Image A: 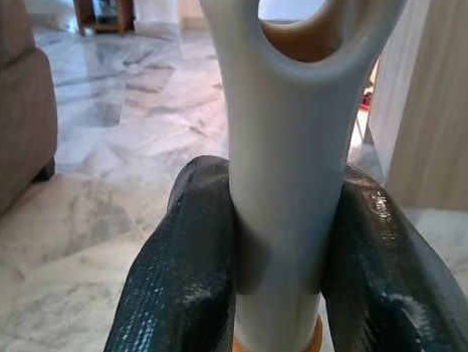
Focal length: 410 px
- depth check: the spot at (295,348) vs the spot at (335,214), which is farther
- the spot at (295,348)
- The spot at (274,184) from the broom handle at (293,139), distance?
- 0.9cm
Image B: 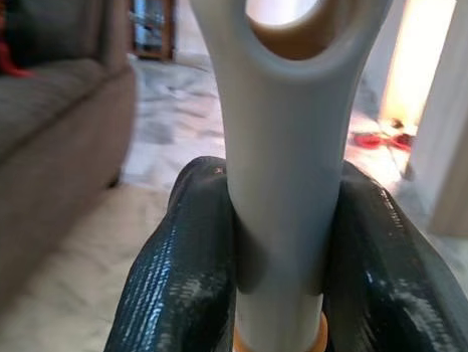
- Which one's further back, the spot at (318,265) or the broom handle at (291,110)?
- the spot at (318,265)
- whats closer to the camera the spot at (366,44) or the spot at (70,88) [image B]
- the spot at (366,44)
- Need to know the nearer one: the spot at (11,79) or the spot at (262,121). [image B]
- the spot at (262,121)
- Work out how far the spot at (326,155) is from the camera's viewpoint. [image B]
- 6.5cm
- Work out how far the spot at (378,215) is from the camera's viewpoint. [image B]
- 6.9cm
